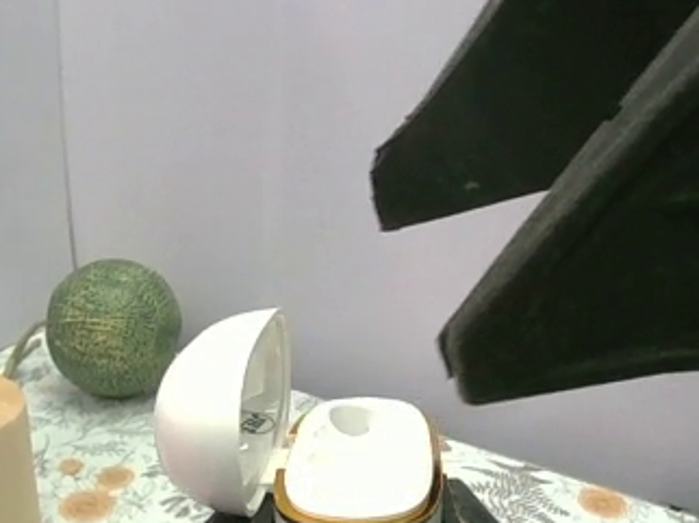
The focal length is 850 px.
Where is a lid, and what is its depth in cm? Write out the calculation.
Position in the image: (224, 391)
Endpoints: (222, 322), (222, 511)
Apparent span = 511 - 322 = 189 px
Physical span ≈ 2.5 cm
Depth = focal length · physical span / apparent span = 850 · 2.5 / 189 = 11.2 cm
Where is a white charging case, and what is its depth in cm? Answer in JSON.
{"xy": [350, 474], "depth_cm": 11.5}
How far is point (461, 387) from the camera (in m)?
0.119
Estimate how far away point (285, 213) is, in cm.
80.2
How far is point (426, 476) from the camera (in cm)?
11.6
